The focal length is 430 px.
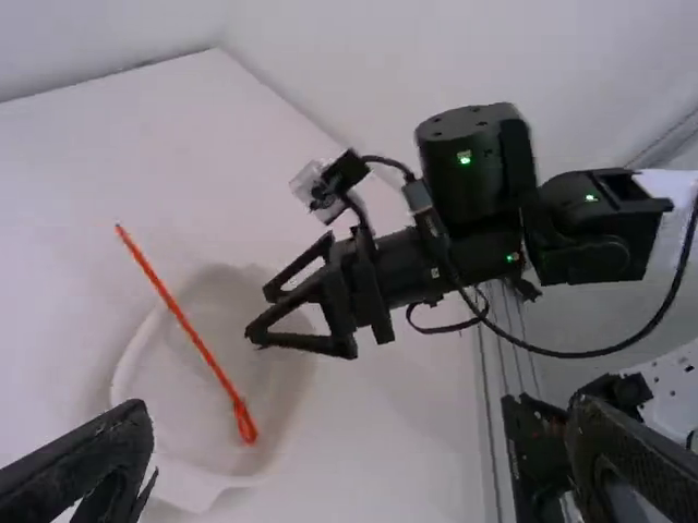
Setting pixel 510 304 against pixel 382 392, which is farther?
pixel 510 304

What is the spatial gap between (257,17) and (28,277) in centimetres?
68.3

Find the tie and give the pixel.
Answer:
(190, 331)

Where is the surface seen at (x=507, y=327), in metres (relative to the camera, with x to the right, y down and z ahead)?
(0.267, 0.111, 0.762)

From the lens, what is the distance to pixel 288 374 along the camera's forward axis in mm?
410

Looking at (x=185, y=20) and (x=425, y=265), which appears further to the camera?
(x=185, y=20)

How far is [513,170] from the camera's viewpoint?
0.274 m

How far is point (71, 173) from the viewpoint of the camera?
0.421 meters

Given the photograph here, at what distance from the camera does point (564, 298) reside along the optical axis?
3.358ft

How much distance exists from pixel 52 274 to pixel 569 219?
39.7cm

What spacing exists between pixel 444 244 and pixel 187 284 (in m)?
0.232

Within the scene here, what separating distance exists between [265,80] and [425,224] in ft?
2.352

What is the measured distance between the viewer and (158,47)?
663 millimetres

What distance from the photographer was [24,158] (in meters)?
0.399

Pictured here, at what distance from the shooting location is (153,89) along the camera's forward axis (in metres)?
0.604

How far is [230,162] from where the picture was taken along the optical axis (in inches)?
23.86

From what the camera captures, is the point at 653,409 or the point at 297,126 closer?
the point at 653,409

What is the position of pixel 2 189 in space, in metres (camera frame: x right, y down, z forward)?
(-0.309, -0.067, 0.367)
